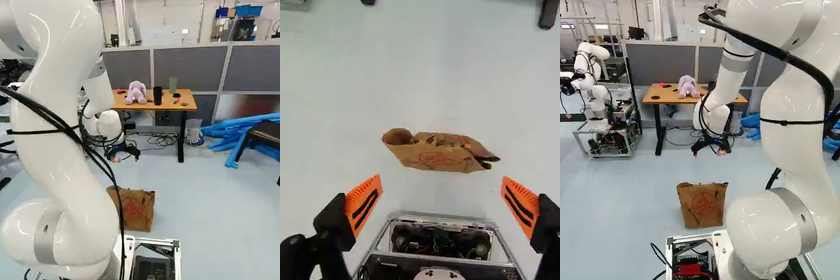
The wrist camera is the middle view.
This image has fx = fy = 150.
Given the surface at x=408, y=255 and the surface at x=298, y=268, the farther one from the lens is the surface at x=408, y=255.
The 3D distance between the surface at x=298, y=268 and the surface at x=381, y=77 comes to 81.5 centimetres.
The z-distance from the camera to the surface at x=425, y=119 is 78.8 centimetres.
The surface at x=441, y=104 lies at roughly 77.2 centimetres from the camera.
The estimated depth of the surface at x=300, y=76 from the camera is 86.5 centimetres.
